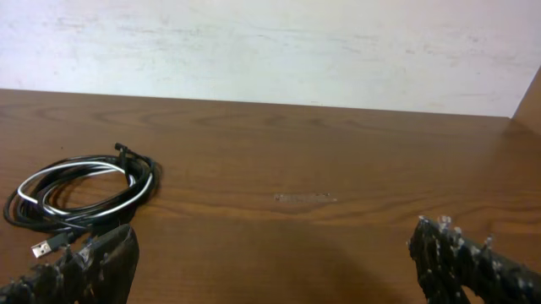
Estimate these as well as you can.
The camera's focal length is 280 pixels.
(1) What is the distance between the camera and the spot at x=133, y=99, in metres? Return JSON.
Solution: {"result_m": 0.60}
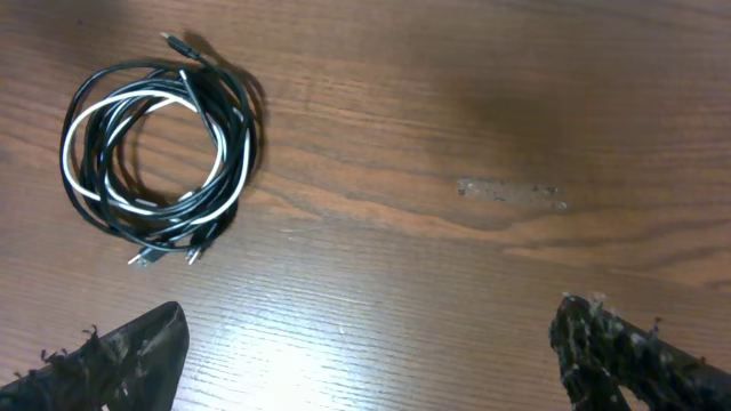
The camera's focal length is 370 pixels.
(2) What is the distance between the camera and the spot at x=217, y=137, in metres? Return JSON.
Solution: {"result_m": 0.29}
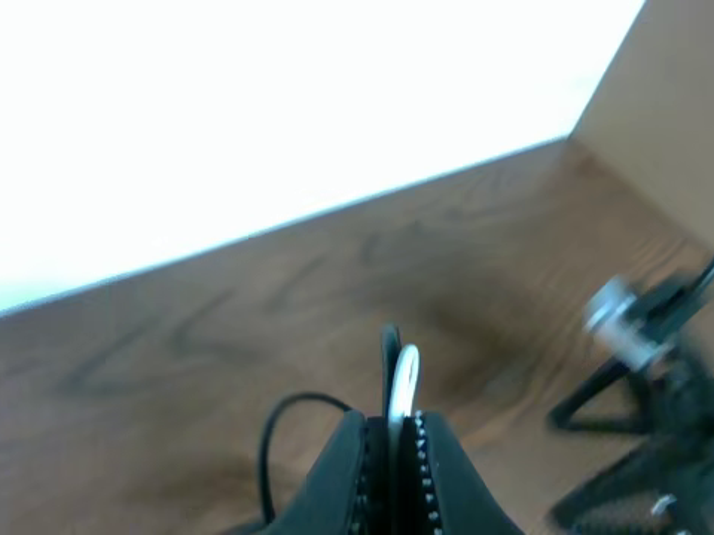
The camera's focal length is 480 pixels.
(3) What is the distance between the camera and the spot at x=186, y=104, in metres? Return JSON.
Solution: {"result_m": 0.43}
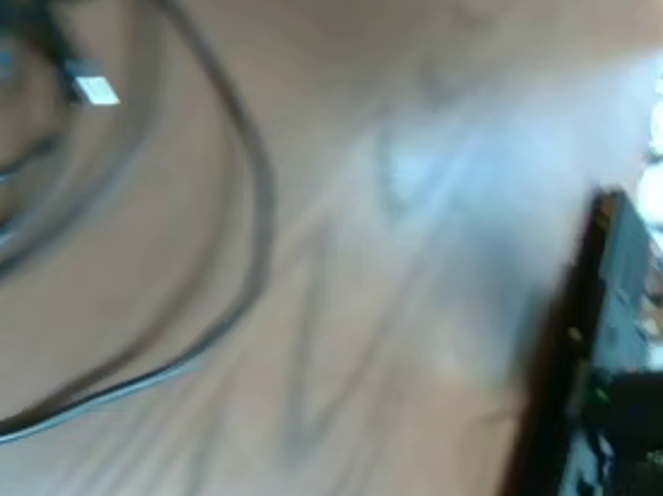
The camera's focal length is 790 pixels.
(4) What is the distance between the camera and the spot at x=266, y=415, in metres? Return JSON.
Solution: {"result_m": 0.33}
